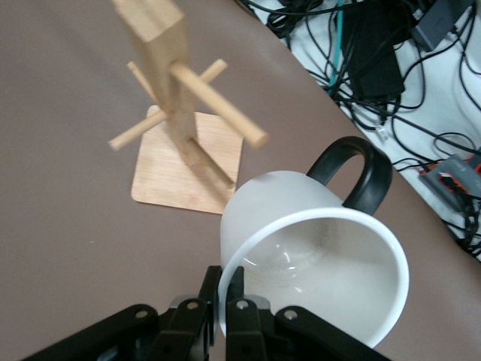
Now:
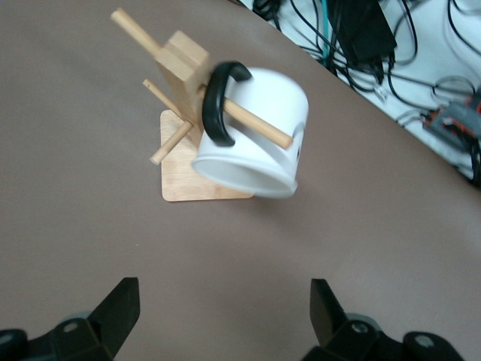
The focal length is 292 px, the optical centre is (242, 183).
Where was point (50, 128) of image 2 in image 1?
[28, 98]
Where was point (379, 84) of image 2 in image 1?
[382, 124]
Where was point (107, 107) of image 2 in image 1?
[94, 90]
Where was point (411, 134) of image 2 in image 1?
[406, 182]
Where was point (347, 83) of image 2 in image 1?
[349, 116]
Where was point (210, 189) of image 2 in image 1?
[185, 197]
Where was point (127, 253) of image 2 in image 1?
[78, 249]
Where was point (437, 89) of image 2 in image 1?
[438, 141]
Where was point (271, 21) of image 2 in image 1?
[283, 39]
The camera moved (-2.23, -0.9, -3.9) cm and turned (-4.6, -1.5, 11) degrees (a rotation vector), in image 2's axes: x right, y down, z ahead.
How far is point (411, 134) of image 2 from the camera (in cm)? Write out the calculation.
Same point in image 1: (406, 182)
Lens distortion: small
Corrected for the turn = (406, 182) rotated by (4.6, 1.5, -11) degrees = (412, 126)
Disparity in y = 126 - 134 = -8 px, too small to triangulate
Depth ≈ 54.3 cm
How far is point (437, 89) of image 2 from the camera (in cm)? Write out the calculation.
Same point in image 1: (438, 141)
Lens distortion: small
Corrected for the turn = (438, 141) rotated by (4.6, 1.5, -11) degrees = (439, 77)
Disparity in y = 77 - 89 = -12 px
Pixels from centre = 77 - 183 = -106 px
Depth = (focal length · move down - pixels from centre · move ahead) / disparity = (292 · (-0.9) - (-106) · (-3.9)) / (-12) = (-262.8 - 413.4) / (-12) = -676.2 / (-12) = 56.4 cm
